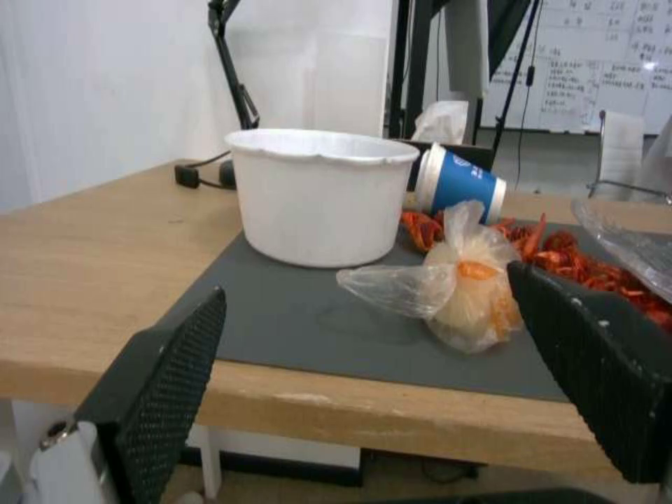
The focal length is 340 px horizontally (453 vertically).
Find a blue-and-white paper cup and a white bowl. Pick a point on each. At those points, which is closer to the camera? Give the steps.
Blue-and-white paper cup: pixel (459, 183), depth: about 51.0 cm
White bowl: pixel (318, 192), depth: about 32.9 cm
Depths: 32.9 < 51.0
Answer: white bowl
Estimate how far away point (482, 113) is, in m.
2.41
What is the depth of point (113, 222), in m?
0.45
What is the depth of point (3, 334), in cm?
24.7
